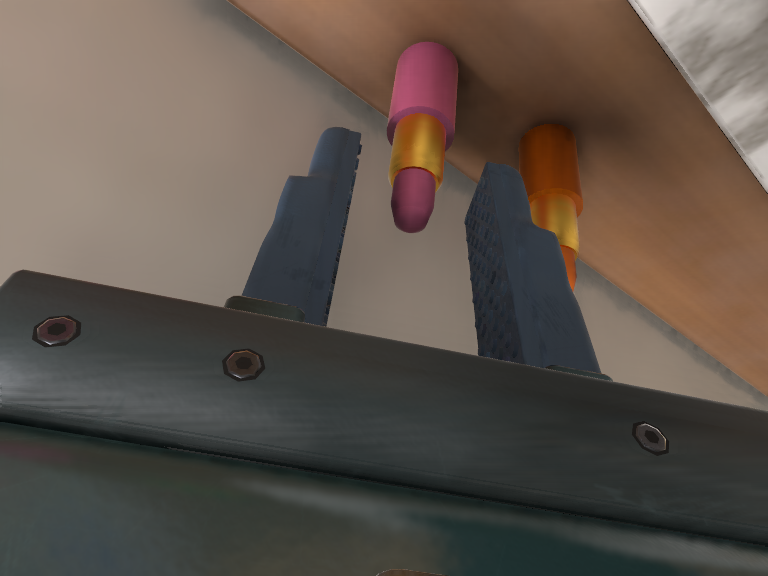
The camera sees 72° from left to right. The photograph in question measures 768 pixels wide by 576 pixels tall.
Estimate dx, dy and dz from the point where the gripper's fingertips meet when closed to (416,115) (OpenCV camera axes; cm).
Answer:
(0.0, -1.8, 0.0)

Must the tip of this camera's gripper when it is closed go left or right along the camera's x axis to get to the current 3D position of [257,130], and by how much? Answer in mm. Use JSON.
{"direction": "left", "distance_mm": 49}

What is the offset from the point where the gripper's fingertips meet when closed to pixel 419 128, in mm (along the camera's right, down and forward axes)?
(1, -13, -3)

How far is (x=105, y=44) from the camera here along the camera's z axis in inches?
5.61

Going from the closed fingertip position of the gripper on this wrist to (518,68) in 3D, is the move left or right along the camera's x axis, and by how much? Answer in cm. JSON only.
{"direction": "right", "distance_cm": 3.4}

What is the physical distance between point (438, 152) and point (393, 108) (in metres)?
0.02

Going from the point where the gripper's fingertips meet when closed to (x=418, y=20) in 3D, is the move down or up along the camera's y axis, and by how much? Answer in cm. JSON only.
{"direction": "up", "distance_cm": 5.0}

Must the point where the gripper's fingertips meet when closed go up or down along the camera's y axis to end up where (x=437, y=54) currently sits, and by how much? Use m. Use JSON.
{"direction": "up", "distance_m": 0.040}

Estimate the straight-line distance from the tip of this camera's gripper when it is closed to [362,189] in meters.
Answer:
0.04

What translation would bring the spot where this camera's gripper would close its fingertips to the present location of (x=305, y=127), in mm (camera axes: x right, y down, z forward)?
(-36, -24, 31)

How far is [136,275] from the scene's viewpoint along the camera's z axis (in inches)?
4.93

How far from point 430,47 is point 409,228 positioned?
0.06 meters

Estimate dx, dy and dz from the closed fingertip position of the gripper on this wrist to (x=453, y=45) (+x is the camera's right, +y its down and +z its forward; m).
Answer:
(0.013, -0.045, 0.016)

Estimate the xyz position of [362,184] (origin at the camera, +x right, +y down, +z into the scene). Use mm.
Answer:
(-8, -37, 188)

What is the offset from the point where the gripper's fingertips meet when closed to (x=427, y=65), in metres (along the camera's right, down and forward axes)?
(0.004, -0.035, 0.008)

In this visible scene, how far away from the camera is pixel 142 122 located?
0.14 metres

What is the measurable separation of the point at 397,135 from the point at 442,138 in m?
0.01

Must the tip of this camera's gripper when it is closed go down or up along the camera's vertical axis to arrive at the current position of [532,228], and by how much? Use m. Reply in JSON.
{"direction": "down", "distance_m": 0.018}

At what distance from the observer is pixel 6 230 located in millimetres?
111

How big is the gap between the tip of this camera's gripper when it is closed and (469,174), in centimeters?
6.8
